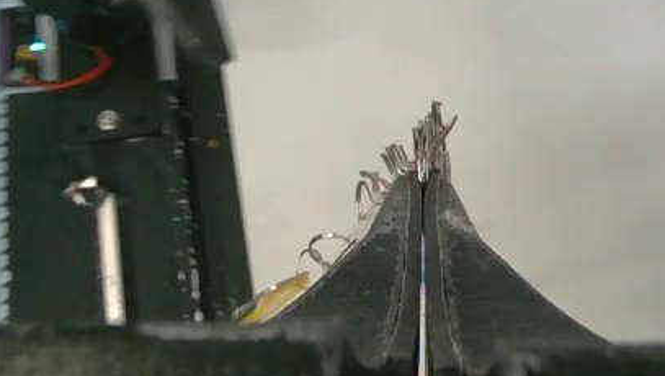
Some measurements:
- What's the depth to the spot at (453, 103)? A rough figure will do.
- 22 inches.
- how far away is the spot at (464, 108) from the spot at (448, 85)
A rough figure will do.
- 1 inch.
- depth of the spot at (464, 108)
A rough figure will do.
- 22 inches.
- Distance from the spot at (214, 156) to the spot at (518, 193)? A rough figure will do.
- 9 inches.
- What's the distance between the spot at (10, 322) and the spot at (358, 170)? A rough figure will do.
- 10 inches.
- Estimate depth: the spot at (518, 193). A rough figure will do.
- 21 inches.
